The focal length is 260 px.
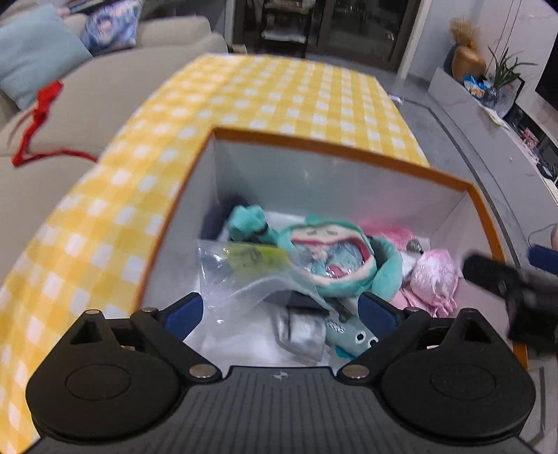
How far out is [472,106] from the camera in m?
1.334

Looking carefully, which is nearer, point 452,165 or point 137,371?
point 137,371

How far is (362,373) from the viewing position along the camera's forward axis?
0.184 feet

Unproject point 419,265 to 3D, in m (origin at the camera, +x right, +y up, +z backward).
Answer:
(0.142, -0.033, -0.237)

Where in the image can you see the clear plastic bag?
(243, 276)

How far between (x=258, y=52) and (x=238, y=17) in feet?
1.450

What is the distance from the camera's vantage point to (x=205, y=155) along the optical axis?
0.709ft

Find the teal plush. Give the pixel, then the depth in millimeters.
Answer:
(335, 258), 233 millimeters

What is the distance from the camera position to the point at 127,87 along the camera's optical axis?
0.503m

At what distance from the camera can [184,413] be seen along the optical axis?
4.2 cm

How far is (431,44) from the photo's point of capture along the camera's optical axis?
1.623 m

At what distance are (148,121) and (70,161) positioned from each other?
17.2 centimetres

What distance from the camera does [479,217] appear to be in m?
0.216

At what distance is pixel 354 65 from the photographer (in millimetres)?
1946

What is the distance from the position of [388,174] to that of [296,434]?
250 mm

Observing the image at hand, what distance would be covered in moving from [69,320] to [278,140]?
0.285 metres

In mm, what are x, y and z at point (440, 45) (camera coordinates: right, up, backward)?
(1495, 1741, -1592)

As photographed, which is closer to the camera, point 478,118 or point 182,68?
point 182,68

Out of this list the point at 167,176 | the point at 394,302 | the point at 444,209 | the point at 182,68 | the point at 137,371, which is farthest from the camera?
the point at 182,68
